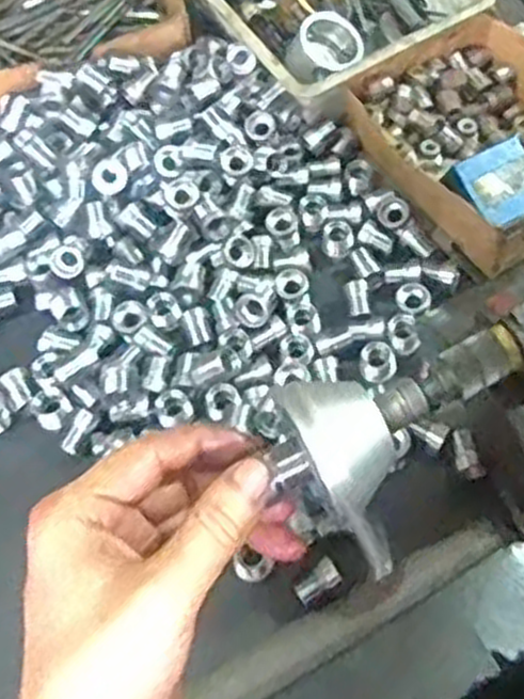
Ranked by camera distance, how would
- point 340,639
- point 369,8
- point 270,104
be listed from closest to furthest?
point 340,639 → point 270,104 → point 369,8

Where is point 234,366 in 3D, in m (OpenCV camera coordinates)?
(-0.015, 0.008, 0.500)

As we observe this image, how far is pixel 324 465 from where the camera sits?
0.305 m

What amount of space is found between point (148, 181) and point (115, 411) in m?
0.150

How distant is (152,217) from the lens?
551 millimetres

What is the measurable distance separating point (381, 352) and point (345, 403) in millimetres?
191

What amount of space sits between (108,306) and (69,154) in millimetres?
106

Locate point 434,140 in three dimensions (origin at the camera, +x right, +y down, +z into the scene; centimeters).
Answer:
(11.9, -14.4, 56.8)

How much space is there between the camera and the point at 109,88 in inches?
22.87

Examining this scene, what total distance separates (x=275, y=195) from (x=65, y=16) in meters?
0.230

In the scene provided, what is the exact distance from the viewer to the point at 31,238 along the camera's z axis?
0.560 m

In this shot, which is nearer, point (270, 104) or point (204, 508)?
point (204, 508)

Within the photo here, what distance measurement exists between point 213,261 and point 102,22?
22.9cm

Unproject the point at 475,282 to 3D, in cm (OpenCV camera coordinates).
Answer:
(13.6, -4.3, 53.5)

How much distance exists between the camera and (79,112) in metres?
0.575

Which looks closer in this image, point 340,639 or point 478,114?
point 340,639

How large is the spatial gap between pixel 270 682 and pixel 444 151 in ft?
1.117

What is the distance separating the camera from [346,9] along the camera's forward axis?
620 mm

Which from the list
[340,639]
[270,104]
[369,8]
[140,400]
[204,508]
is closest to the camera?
[204,508]

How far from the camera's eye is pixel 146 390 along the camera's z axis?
0.504 metres

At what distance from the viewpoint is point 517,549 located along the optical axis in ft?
1.523

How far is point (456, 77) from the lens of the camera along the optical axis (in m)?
0.580

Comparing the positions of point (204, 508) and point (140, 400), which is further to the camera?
point (140, 400)
